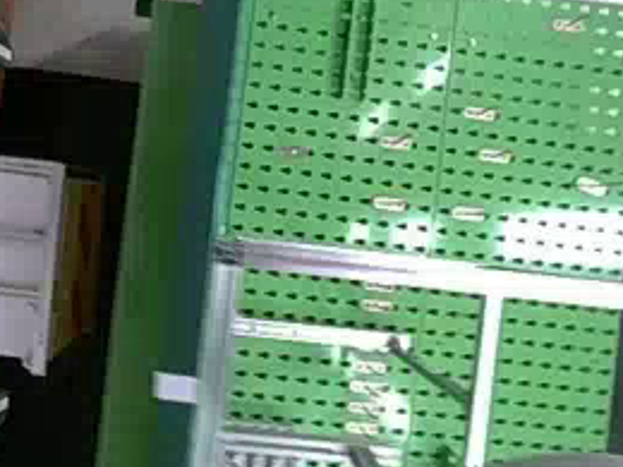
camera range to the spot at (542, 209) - 1.36m
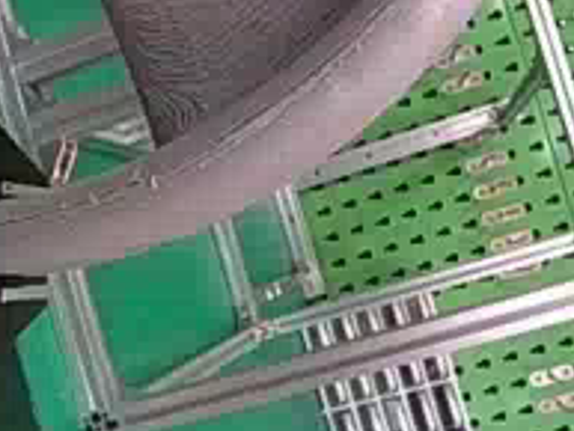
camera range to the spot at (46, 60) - 0.42m
